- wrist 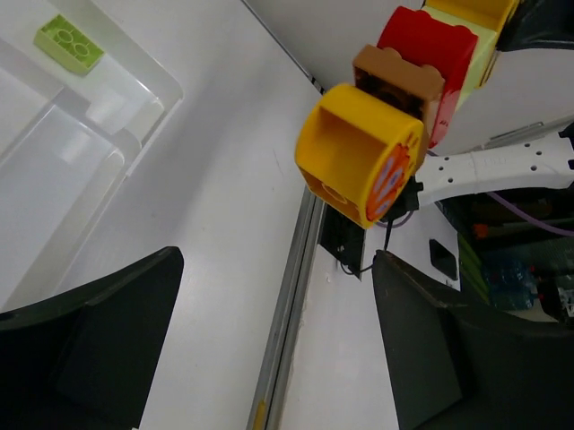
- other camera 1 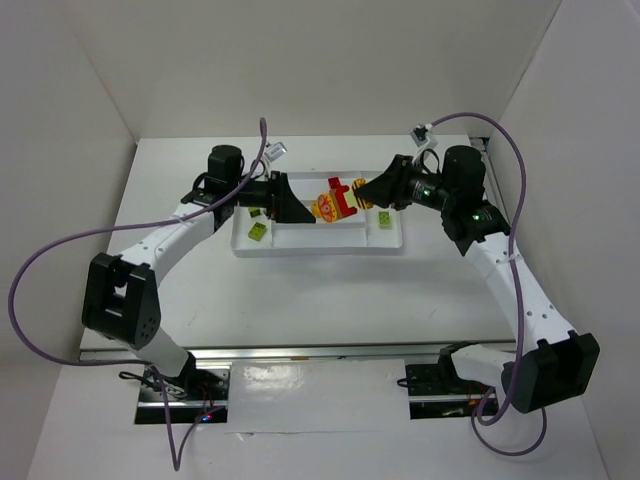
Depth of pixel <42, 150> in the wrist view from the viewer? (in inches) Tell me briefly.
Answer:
Roughly 12 inches from the viewpoint.
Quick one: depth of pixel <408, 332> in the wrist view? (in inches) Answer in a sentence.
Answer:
It's 4 inches away.
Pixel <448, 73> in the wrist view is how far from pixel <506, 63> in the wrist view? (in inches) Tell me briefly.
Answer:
About 26 inches, straight-line.
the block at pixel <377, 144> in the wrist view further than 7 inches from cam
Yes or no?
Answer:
no
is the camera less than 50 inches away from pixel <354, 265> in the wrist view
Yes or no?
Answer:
yes
